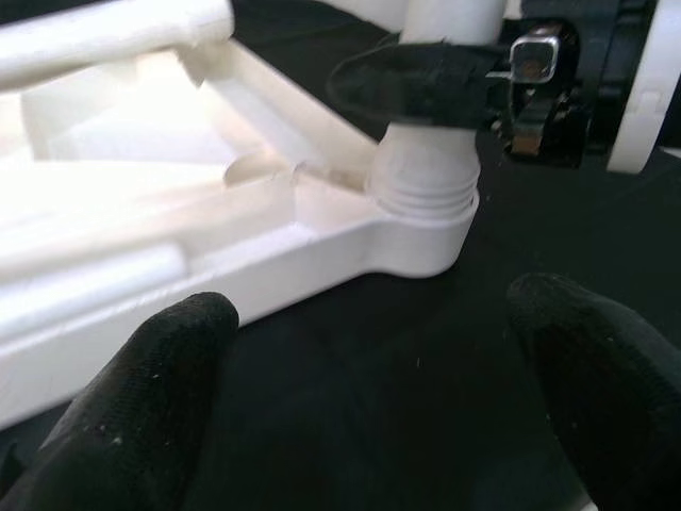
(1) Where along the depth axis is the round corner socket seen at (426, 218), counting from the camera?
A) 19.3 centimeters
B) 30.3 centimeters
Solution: A
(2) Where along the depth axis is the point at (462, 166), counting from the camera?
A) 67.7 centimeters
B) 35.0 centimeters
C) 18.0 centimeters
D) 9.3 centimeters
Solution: C
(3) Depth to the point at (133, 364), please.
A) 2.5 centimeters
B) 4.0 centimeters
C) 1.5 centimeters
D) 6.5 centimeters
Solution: D
